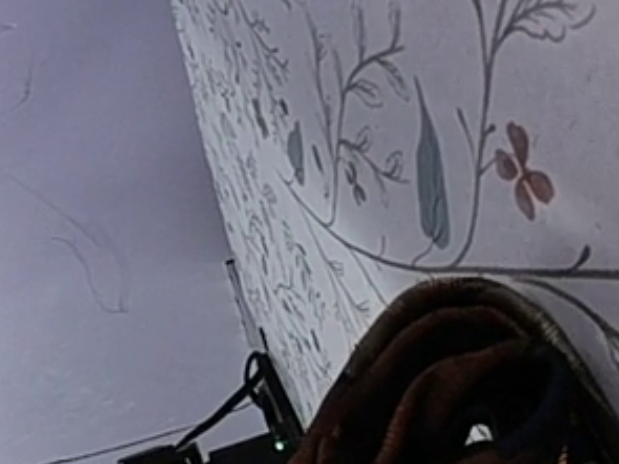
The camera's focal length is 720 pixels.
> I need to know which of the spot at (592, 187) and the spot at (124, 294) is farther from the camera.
spot at (124, 294)
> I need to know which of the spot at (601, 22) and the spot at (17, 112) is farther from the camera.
spot at (17, 112)
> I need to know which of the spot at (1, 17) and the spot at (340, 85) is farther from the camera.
spot at (1, 17)
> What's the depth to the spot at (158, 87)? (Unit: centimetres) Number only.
56.4
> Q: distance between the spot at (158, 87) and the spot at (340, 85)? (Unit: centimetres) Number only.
42.2
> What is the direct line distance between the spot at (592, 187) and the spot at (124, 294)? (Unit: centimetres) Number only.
59.8
